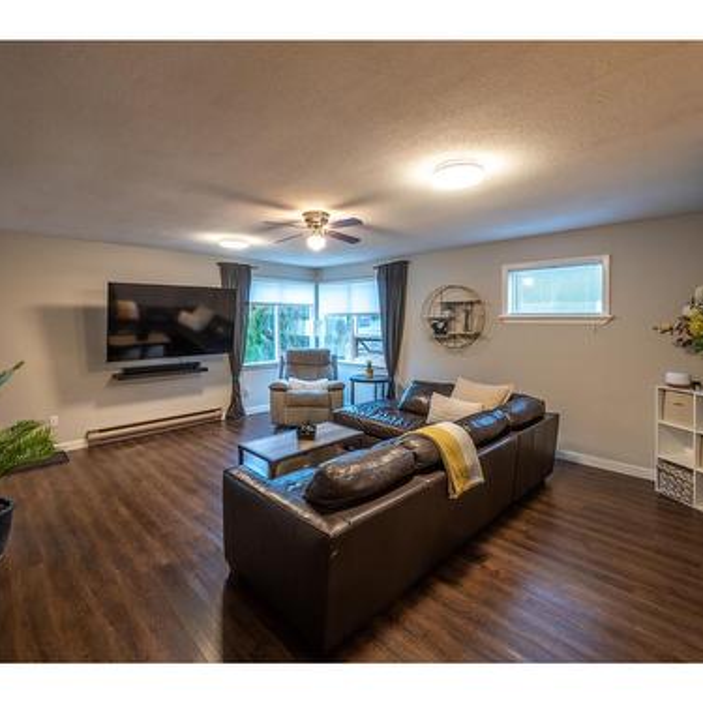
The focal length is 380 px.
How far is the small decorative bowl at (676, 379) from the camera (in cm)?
306.1
